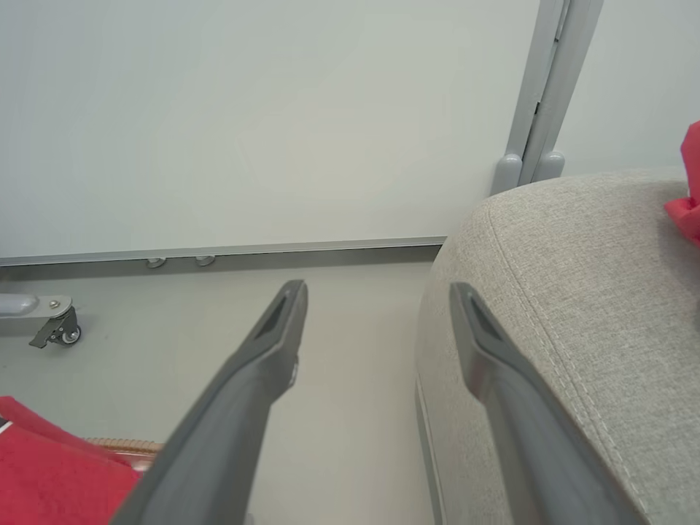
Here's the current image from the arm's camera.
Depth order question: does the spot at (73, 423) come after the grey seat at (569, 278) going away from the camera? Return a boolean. True
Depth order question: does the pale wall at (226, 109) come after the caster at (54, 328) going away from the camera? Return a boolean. False
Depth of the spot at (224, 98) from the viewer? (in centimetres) 48.6 centimetres
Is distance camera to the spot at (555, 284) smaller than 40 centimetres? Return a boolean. True
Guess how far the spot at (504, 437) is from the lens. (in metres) 0.068 metres
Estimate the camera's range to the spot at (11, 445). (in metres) 0.203 metres
